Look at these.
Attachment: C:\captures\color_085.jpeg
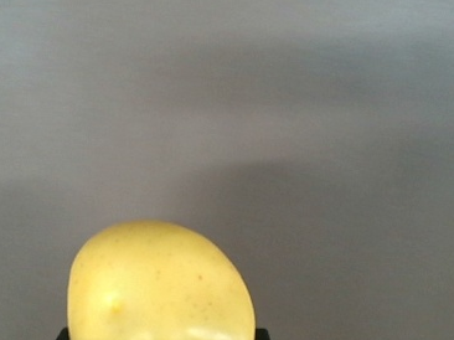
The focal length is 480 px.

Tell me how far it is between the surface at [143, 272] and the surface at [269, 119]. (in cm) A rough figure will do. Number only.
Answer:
14
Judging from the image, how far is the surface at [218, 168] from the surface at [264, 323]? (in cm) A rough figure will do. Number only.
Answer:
10
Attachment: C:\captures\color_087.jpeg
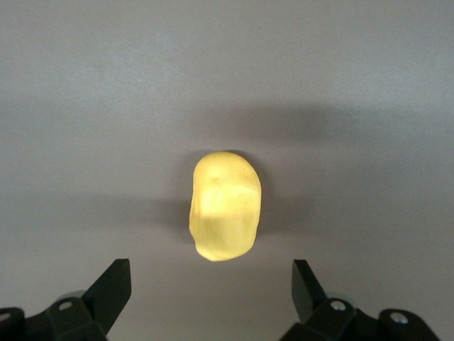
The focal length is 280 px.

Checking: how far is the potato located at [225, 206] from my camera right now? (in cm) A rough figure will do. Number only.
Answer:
21
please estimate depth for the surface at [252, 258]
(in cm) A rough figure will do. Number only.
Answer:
27
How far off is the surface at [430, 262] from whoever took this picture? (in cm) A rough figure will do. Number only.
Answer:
28
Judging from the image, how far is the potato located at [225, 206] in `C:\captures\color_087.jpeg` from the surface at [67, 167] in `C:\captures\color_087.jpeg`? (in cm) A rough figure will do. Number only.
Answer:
15
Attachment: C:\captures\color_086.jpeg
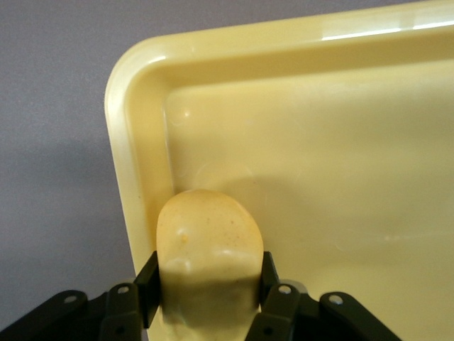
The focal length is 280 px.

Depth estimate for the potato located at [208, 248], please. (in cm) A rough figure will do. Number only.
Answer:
12
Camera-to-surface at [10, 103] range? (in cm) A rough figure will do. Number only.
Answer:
20
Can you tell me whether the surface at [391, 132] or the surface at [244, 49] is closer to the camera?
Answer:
surface at [244, 49]
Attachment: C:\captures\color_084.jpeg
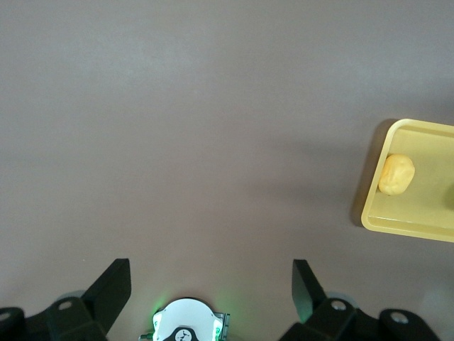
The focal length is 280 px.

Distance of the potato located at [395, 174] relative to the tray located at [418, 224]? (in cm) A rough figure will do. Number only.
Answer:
17
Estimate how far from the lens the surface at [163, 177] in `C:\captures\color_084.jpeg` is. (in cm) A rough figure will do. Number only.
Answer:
64
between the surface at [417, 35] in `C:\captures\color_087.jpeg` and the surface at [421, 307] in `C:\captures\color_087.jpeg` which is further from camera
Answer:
surface at [421, 307] in `C:\captures\color_087.jpeg`
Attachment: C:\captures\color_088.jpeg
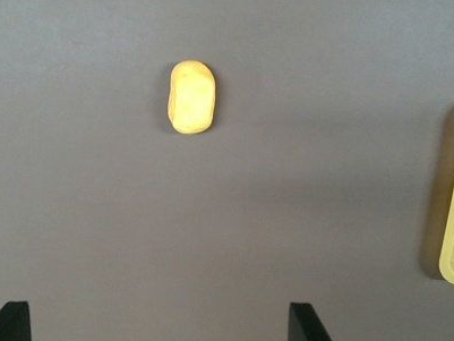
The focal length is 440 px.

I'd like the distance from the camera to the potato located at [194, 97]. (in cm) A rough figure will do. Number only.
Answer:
53
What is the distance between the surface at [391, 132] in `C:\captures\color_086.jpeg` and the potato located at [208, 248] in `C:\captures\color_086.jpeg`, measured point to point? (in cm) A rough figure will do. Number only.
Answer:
14
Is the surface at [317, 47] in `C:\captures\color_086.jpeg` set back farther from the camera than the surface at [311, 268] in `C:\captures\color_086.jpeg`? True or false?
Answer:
false
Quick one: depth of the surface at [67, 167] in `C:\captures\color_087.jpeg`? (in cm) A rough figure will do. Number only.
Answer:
25
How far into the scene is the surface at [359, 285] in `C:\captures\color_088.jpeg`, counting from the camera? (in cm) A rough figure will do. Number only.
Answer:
66
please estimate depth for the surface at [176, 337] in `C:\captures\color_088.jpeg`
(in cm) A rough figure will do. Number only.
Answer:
67
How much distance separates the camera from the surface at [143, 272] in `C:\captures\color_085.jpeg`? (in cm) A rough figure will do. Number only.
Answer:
13
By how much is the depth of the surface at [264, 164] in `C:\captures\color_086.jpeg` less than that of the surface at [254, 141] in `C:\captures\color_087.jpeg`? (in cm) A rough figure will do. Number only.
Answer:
6
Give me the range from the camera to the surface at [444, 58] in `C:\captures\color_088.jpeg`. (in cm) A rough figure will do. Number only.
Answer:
60
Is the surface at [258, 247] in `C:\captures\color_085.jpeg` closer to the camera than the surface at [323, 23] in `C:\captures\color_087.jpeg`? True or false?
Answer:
false
